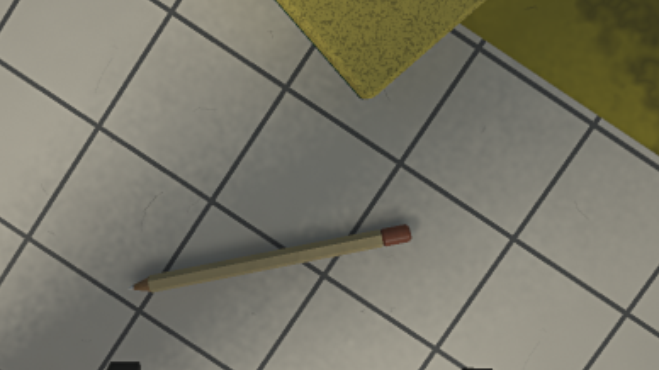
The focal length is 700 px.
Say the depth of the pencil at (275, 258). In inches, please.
Somewhere near 11.2 in.
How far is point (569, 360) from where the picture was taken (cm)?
Somewhere near 30.2 cm.
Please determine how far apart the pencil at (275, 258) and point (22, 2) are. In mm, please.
approx 148 mm
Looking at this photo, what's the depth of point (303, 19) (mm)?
The camera is 258 mm from point (303, 19).
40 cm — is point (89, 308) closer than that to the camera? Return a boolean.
true
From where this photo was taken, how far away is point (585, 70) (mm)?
The depth is 291 mm.
